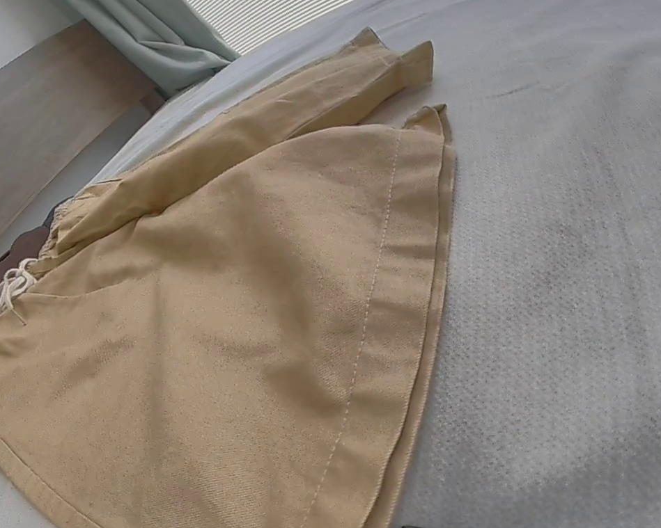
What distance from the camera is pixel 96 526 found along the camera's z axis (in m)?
0.091

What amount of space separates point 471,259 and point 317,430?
0.072 m

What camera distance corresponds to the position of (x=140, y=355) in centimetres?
14.4

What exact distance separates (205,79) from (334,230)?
50.40 inches

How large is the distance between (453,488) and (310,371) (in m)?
0.054

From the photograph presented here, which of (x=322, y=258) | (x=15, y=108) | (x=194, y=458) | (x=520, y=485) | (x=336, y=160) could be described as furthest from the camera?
(x=15, y=108)

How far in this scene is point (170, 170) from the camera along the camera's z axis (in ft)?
0.849

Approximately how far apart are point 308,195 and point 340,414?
96mm

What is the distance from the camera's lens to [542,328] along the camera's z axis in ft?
0.300

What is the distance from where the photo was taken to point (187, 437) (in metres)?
0.105

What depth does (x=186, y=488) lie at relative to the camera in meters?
0.091

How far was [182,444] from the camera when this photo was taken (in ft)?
0.341

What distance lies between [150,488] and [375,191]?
14.2cm

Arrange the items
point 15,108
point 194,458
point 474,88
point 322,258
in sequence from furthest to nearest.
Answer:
1. point 15,108
2. point 474,88
3. point 322,258
4. point 194,458

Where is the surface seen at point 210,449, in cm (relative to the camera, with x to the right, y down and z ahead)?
(-3.7, 5.8, 10.0)

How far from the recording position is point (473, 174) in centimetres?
15.1

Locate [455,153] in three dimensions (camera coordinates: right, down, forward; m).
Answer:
(0.056, -0.050, 0.166)

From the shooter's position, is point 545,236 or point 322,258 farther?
point 322,258

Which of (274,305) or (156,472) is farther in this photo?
(274,305)

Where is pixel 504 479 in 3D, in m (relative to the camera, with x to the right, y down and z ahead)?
(0.040, 0.043, 0.068)

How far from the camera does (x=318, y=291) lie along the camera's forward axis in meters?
0.126

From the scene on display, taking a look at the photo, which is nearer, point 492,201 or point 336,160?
point 492,201

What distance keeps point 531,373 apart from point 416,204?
0.078 meters
